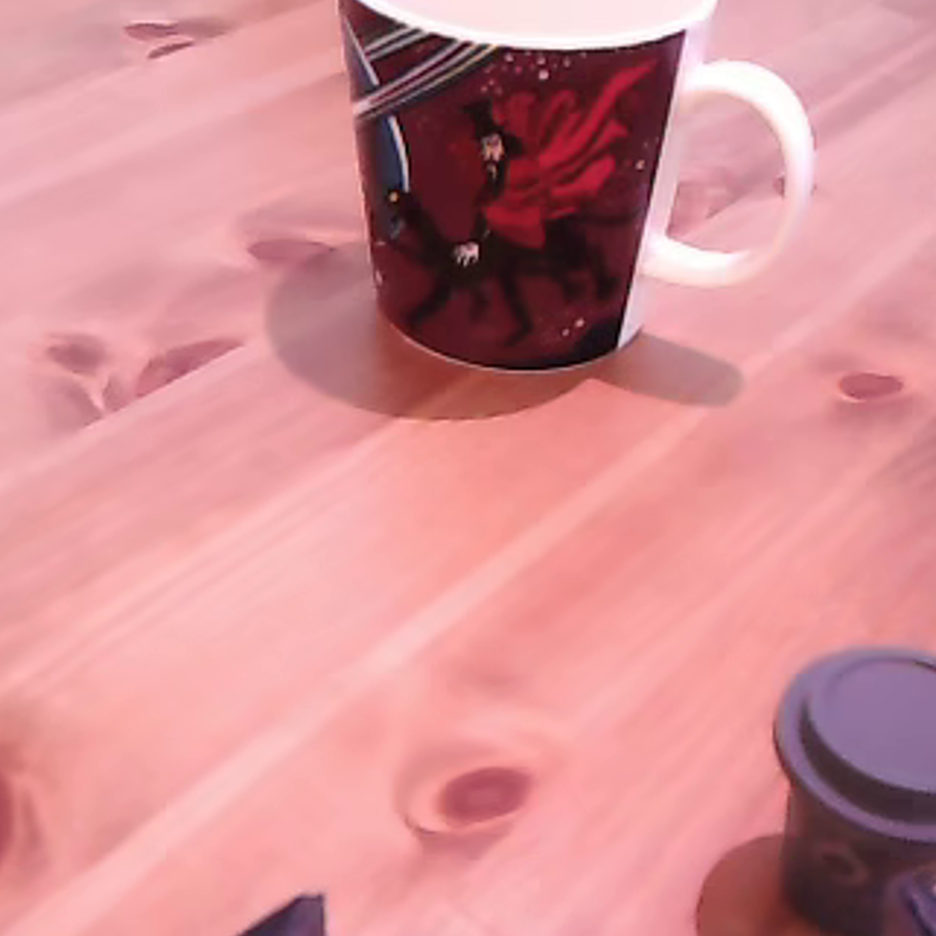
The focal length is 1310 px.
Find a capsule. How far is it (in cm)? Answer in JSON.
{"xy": [896, 791], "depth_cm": 17.9}
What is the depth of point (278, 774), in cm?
22.6
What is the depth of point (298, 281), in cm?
33.6
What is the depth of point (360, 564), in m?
0.26
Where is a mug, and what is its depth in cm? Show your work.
Position in the image: (526, 144)
Edges: (360, 160), (800, 105)
Size in the image = √((800 - 360)² + (160 - 105)²) = 443 px
Real size ≈ 9.6 cm
Depth = focal length · real size / size in the image = 1310 · 9.6 / 443 = 28.4 cm
